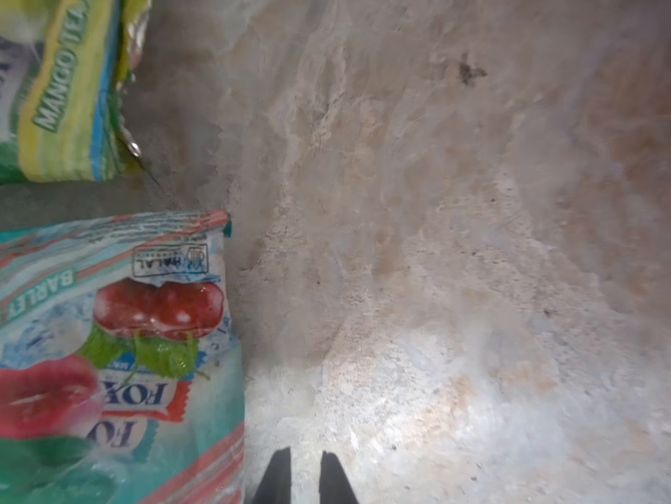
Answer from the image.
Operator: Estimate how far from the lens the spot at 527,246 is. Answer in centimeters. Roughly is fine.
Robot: It's roughly 13 cm from the lens.
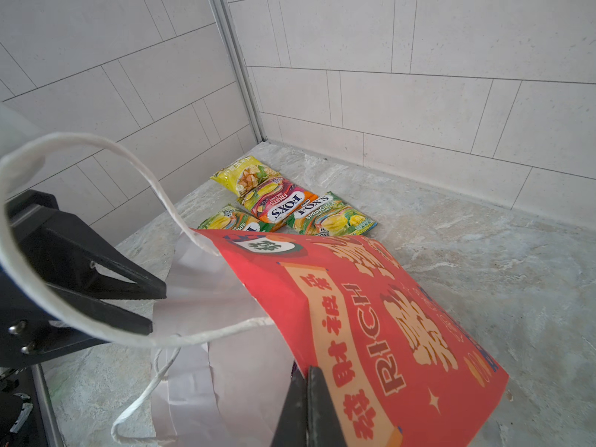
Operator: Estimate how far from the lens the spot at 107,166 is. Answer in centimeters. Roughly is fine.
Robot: It's roughly 65 cm from the lens.
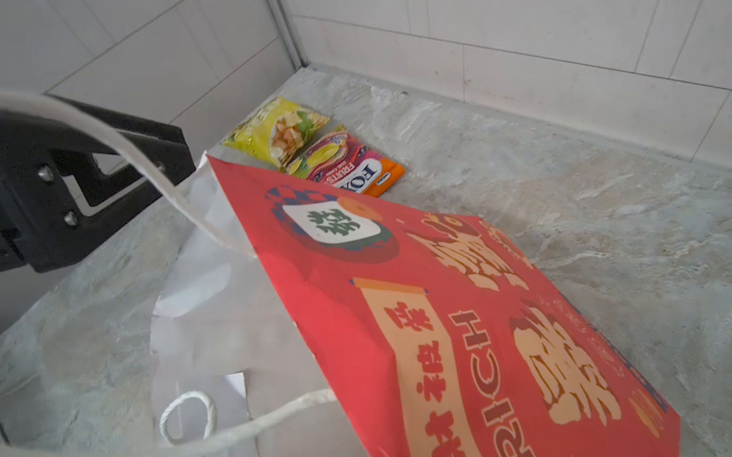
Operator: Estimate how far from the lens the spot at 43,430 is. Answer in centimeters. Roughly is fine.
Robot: It's roughly 46 cm from the lens.
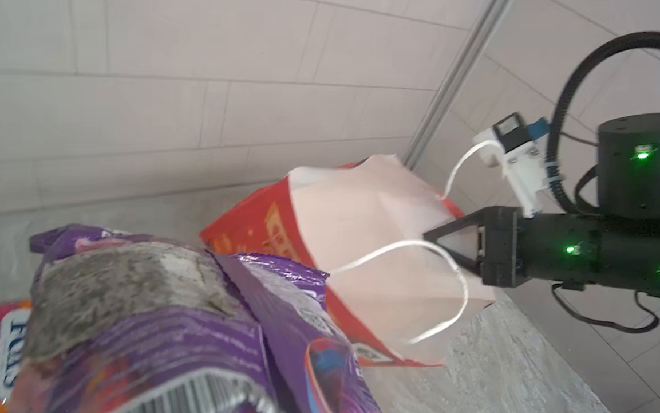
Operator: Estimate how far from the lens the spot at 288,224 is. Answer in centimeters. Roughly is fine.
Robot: It's roughly 34 cm from the lens.
